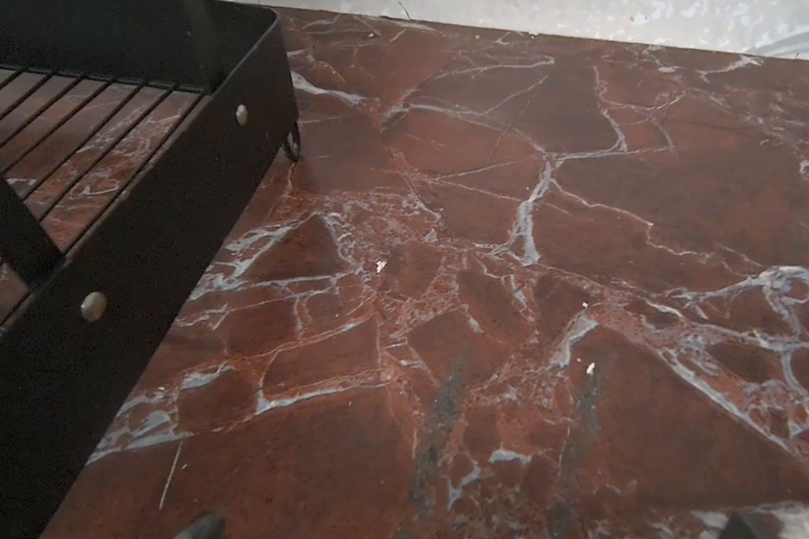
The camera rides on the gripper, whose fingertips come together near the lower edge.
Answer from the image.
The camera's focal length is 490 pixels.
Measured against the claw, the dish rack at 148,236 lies left.
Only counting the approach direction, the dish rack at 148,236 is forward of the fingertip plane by 8.8 centimeters.
